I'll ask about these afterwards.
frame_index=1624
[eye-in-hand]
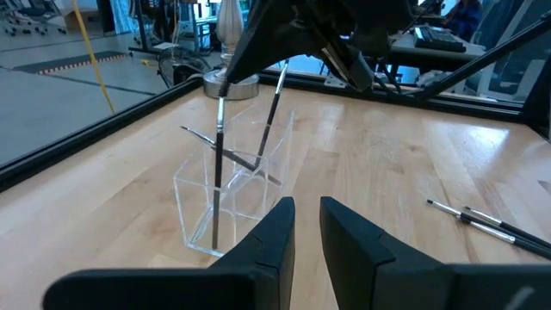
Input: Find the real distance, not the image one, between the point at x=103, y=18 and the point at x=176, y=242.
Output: ~5866 mm
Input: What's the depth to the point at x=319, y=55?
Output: That's 230 mm.
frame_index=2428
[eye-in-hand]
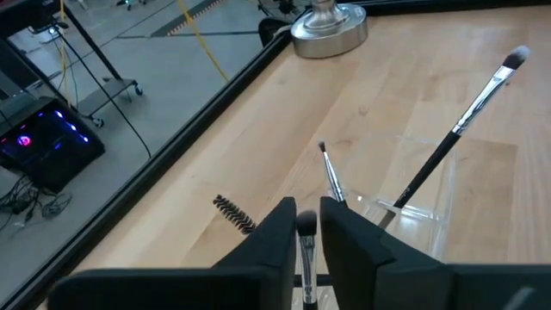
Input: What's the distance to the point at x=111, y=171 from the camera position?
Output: The camera is 1952 mm from the point at x=111, y=171.
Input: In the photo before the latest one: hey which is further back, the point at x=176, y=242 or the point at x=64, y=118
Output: It would be the point at x=64, y=118.
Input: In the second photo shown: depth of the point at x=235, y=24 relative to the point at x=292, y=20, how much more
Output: 2801 mm more distance.
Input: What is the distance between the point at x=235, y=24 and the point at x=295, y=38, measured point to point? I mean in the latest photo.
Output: It's about 3229 mm.
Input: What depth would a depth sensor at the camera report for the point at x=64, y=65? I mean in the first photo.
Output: The camera is 3636 mm from the point at x=64, y=65.
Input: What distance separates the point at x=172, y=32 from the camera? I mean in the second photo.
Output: The point at x=172, y=32 sits about 3807 mm away.
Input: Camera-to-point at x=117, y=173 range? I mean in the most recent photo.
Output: I'd say 1914 mm.
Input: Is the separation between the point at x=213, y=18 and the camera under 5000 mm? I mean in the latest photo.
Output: yes
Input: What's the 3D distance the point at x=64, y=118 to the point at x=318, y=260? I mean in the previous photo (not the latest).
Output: Estimated: 2859 mm.
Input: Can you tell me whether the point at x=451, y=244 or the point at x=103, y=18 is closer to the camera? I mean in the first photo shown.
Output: The point at x=451, y=244 is closest.
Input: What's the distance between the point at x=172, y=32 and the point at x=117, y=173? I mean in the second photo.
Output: About 2659 mm.
